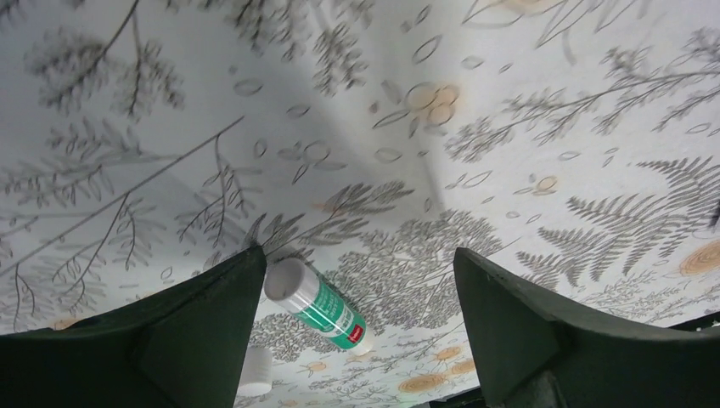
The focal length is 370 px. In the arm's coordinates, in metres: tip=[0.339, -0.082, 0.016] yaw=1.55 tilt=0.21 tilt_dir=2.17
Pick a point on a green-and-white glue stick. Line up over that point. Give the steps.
Green-and-white glue stick: pixel (295, 289)
Spot straight below the gripper: (353, 241)
Error right in the image ≈ -0.026 m
Error up in the image ≈ -0.008 m
Image right, in the arm's axes = (cos(yaw), sin(yaw)) = (cos(1.55), sin(1.55)) = (0.021, 1.000)
Image up, in the arm's axes = (-sin(yaw), cos(yaw)) = (-1.000, 0.021)
Move = error right × image right + error up × image up = -0.026 × (0.021, 1.000) + (-0.008) × (-1.000, 0.021) = (0.007, -0.026) m
New position = tip + move = (0.339, -0.082) + (0.007, -0.026) = (0.346, -0.108) m
Length of the move = √(0.007² + (-0.026)²) = 0.027 m
Already lined up (within 0.02 m)? 0.027 ≥ 0.02, so no
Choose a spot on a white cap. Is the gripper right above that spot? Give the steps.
White cap: pixel (255, 382)
Spot straight below the gripper: (353, 241)
Error right in the image ≈ -0.057 m
Error up in the image ≈ -0.088 m
Image right, in the arm's axes = (cos(yaw), sin(yaw)) = (cos(1.55), sin(1.55)) = (0.021, 1.000)
Image up, in the arm's axes = (-sin(yaw), cos(yaw)) = (-1.000, 0.021)
Move = error right × image right + error up × image up = -0.057 × (0.021, 1.000) + (-0.088) × (-1.000, 0.021) = (0.087, -0.059) m
New position = tip + move = (0.339, -0.082) + (0.087, -0.059) = (0.426, -0.141) m
Length of the move = √(0.087² + (-0.059)²) = 0.105 m
Lined up (within 0.02 m)? 0.105 ≥ 0.02, so no
